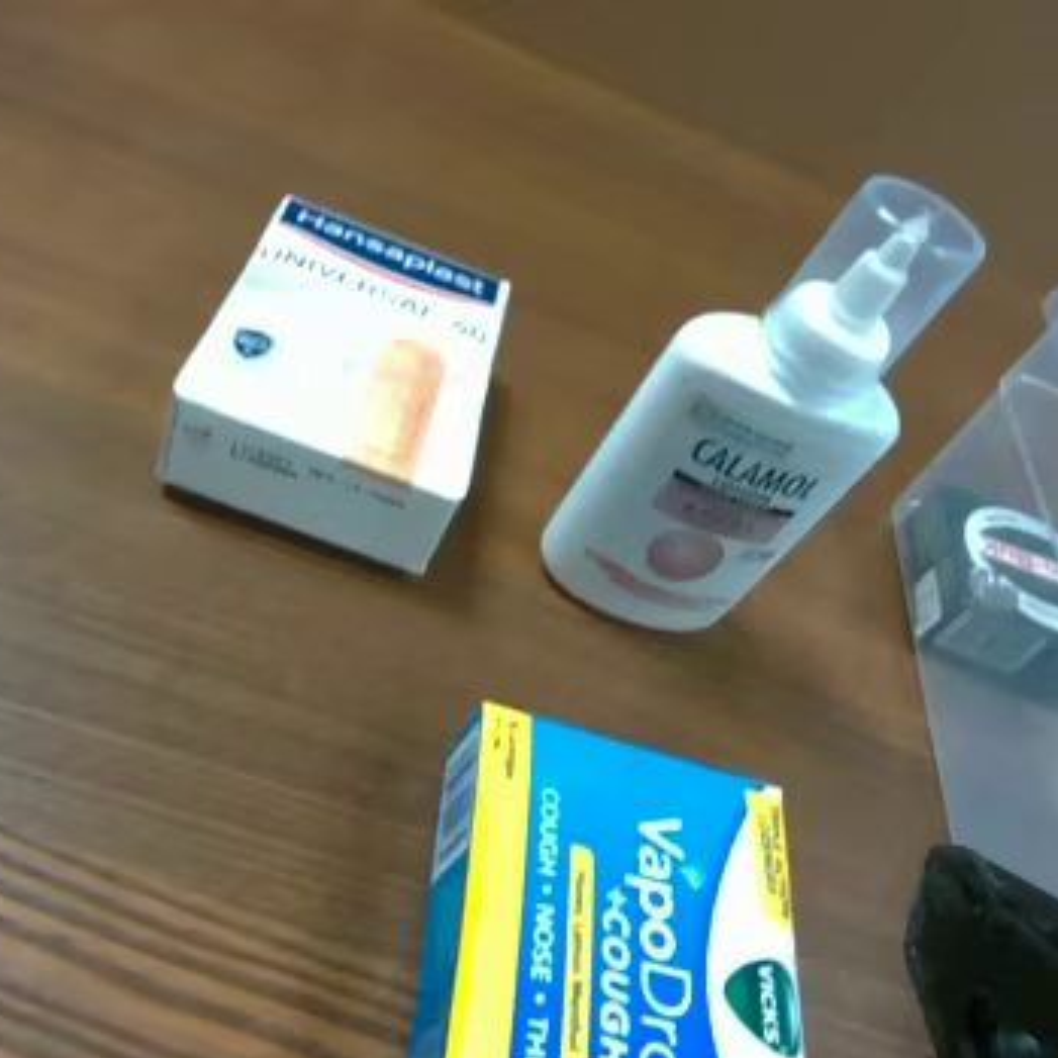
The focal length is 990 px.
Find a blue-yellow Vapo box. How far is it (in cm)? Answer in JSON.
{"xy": [610, 938], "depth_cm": 20.3}
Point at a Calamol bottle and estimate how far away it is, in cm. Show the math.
Position in the image: (753, 435)
Endpoints: (583, 598), (957, 209)
Size in the image = √((957 - 583)² + (598 - 209)²) = 540 px
Physical size ≈ 14.0 cm
Depth = focal length · physical size / size in the image = 990 · 14.0 / 540 = 25.7 cm
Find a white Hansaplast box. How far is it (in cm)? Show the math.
Position in the image: (328, 398)
Endpoints: (207, 331), (477, 432)
Size in the image = √((477 - 207)² + (432 - 331)²) = 288 px
Physical size ≈ 7.8 cm
Depth = focal length · physical size / size in the image = 990 · 7.8 / 288 = 26.8 cm
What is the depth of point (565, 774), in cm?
22.6
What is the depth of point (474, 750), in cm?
22.8
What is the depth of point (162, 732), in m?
0.23
